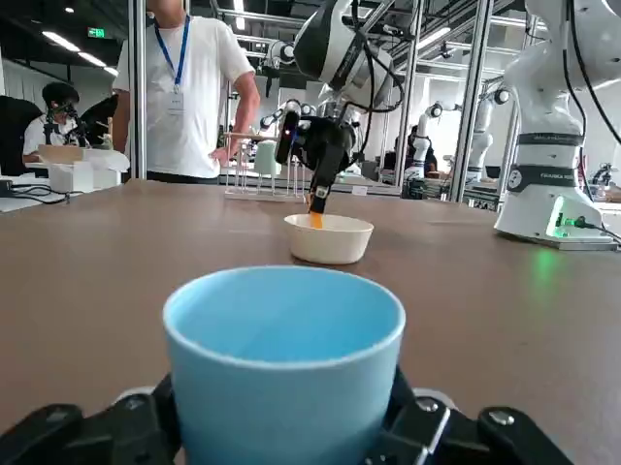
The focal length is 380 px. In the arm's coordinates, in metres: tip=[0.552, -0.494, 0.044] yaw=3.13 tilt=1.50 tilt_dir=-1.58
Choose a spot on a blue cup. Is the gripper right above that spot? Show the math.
Blue cup: pixel (280, 373)
Going straight down, the gripper lands at: (292, 359)
Error right in the picture: about 0.000 m
Error up in the picture: about -0.068 m
Picture right, in the arm's axes = (cos(yaw), sin(yaw)) = (cos(3.13), sin(3.13)) = (-1.000, 0.012)
Picture up, in the arm's axes = (-sin(yaw), cos(yaw)) = (-0.012, -1.000)
Move = error right * picture right + error up * picture up = 0.000 * (-1.000, 0.012) + (-0.068) * (-0.012, -1.000) = (0.001, 0.068) m
Target = tip + move = (0.552, -0.494) + (0.001, 0.068) = (0.553, -0.426) m
Length of the move = sqrt(0.001^2 + 0.068^2) = 0.068 m
Lined up (within 0.02 m)? 0.068 >= 0.02, so no
